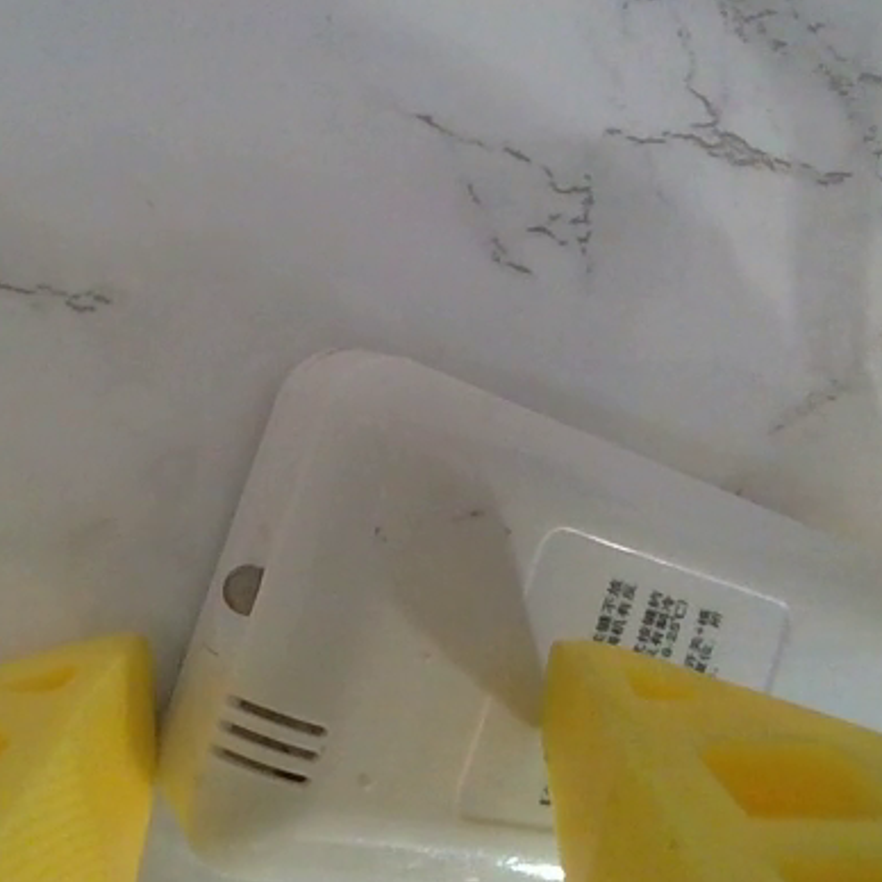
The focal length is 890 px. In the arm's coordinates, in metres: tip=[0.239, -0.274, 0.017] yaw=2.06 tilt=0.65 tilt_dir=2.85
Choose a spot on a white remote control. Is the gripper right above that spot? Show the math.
White remote control: at (417, 614)
Going straight down, the gripper lands at: (353, 682)
Gap right in the image ≈ 0.002 m
Gap up in the image ≈ 0.009 m
Image right, in the arm's axes = (cos(yaw), sin(yaw)) = (cos(2.06), sin(2.06)) = (-0.470, 0.883)
Image up, in the arm's axes = (-sin(yaw), cos(yaw)) = (-0.883, -0.470)
Move = gap right · image right + gap up · image up = 0.002 · (-0.470, 0.883) + 0.009 · (-0.883, -0.470) = (-0.009, -0.002) m
New position = tip + move = (0.239, -0.274) + (-0.009, -0.002) = (0.230, -0.276) m
Distance to move = √((-0.009)² + (-0.002)²) = 0.009 m
Lined up (within 0.02 m)? 0.009 < 0.02, so yes
